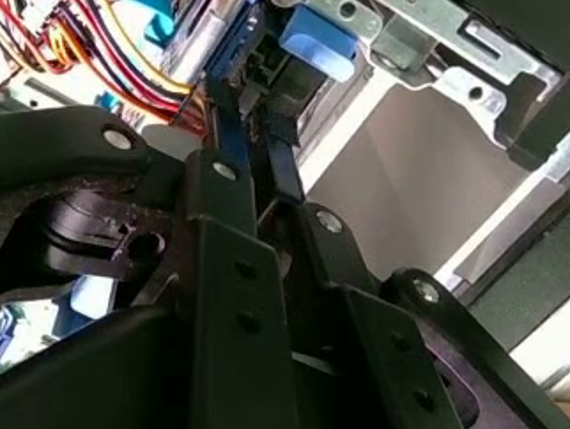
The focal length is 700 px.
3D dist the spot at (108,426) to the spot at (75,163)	41 mm.
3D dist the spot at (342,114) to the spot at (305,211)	50 mm.
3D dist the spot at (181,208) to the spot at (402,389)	43 mm.
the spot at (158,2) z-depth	202 mm.
